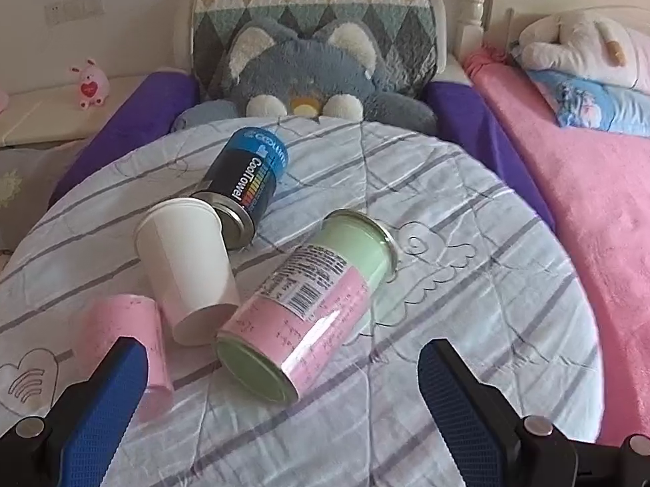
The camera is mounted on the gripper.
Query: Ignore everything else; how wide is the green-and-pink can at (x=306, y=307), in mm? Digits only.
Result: 64
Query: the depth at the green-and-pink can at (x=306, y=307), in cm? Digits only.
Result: 23.7
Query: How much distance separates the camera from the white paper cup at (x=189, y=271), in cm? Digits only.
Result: 27.3
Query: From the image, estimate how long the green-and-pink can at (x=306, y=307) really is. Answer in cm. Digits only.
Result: 14.7
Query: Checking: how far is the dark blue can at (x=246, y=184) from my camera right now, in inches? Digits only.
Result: 13.4
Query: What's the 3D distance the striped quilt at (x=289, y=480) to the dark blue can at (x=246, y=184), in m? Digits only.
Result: 0.230
